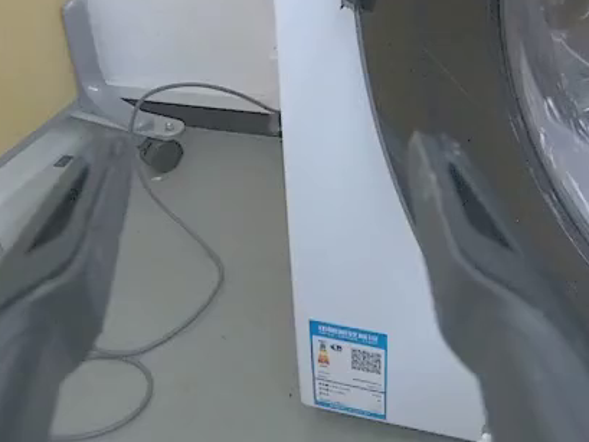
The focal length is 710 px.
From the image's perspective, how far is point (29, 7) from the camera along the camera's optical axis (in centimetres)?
99.6

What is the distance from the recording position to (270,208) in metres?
1.01

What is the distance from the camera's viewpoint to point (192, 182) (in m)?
1.09

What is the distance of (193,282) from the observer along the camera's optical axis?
2.964 ft

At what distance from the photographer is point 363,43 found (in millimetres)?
419

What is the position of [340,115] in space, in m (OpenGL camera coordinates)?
(0.032, 0.074, -0.492)

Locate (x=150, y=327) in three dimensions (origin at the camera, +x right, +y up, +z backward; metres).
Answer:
(-0.168, -0.122, -0.846)

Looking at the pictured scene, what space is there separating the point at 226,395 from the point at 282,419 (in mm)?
69

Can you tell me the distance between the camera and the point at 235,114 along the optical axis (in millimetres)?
1173

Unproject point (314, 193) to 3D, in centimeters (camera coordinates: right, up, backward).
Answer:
(1.5, 2.1, -54.2)

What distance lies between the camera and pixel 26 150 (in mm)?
1078

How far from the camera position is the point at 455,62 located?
0.41m

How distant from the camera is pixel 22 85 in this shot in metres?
1.03
